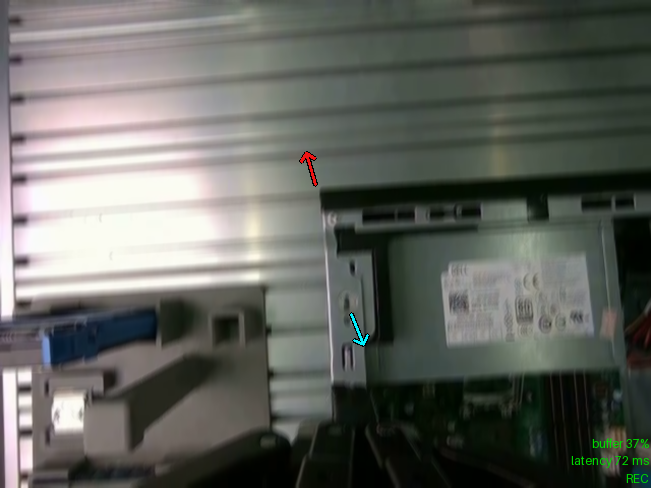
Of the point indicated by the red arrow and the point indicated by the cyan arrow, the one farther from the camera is the point indicated by the red arrow.
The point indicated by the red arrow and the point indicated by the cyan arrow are 23.0 centimeters apart.
